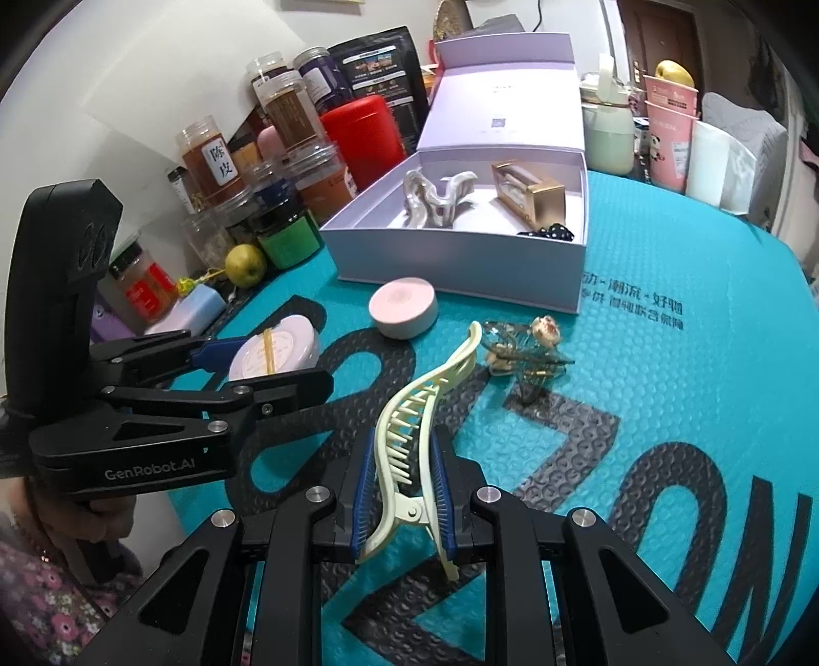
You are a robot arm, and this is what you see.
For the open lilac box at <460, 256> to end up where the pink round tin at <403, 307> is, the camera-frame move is 0.04 m to the left, 0.04 m down and 0.00 m forward.
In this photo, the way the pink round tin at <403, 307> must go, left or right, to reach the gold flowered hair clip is right.
